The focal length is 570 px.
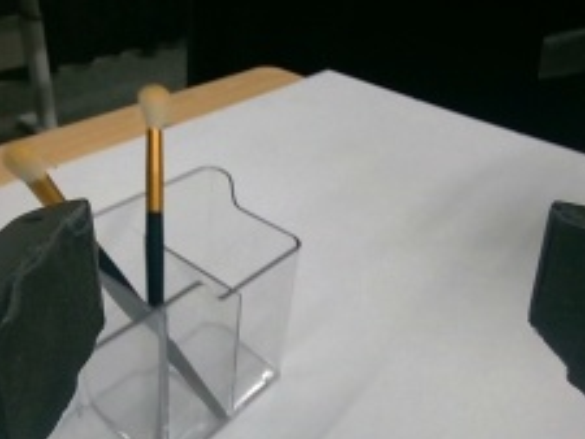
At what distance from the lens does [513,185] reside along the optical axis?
0.51 meters

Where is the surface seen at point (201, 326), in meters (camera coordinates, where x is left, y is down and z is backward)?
(0.035, 0.041, -0.213)

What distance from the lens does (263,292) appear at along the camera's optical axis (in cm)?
24.2

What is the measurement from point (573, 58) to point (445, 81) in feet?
2.65

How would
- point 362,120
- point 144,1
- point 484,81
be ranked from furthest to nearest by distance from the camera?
point 144,1
point 484,81
point 362,120

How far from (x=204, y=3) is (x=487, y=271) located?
133.7cm

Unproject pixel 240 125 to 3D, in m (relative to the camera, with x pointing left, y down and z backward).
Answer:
(0.052, -0.092, -0.566)

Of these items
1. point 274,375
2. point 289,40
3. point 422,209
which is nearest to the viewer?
point 274,375

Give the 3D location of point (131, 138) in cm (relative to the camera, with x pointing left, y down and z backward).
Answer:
(16.0, -7.9, -56.4)

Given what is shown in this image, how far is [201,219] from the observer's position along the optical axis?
0.28 m

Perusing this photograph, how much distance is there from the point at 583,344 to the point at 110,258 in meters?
0.18

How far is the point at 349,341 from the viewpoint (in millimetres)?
327

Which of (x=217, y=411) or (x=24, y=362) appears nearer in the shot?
(x=24, y=362)

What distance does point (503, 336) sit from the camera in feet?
1.13

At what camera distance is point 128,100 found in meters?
2.23

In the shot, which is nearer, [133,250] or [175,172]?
[133,250]

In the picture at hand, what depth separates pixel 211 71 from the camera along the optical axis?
1.63 m

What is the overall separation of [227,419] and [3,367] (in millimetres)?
213

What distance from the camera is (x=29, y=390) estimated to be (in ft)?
0.25

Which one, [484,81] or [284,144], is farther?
[484,81]

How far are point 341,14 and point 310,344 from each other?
1.11 metres

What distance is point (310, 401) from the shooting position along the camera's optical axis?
11.29 inches

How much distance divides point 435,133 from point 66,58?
7.114ft
